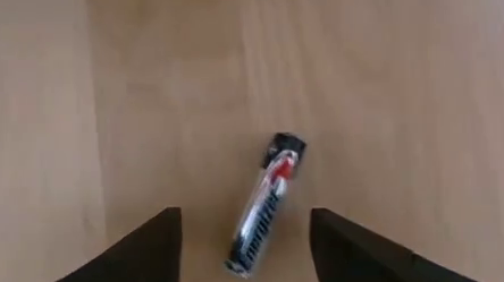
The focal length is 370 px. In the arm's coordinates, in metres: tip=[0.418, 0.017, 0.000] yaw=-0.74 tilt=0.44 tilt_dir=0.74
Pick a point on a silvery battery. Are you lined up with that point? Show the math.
Silvery battery: pixel (284, 153)
Where the gripper would land: (254, 222)
Error right in the image ≈ 0.009 m
Error up in the image ≈ 0.021 m
Image right, in the arm's axes = (cos(yaw), sin(yaw)) = (cos(-0.74), sin(-0.74)) = (0.738, -0.674)
Image up, in the arm's axes = (-sin(yaw), cos(yaw)) = (0.674, 0.738)
Move = error right * image right + error up * image up = 0.009 * (0.738, -0.674) + 0.021 * (0.674, 0.738) = (0.021, 0.009) m
Goal = tip + move = (0.418, 0.017) + (0.021, 0.009) = (0.439, 0.026) m
Distance to move = sqrt(0.021^2 + 0.009^2) = 0.023 m
Lined up (within 0.02 m)? 0.023 >= 0.02, so no
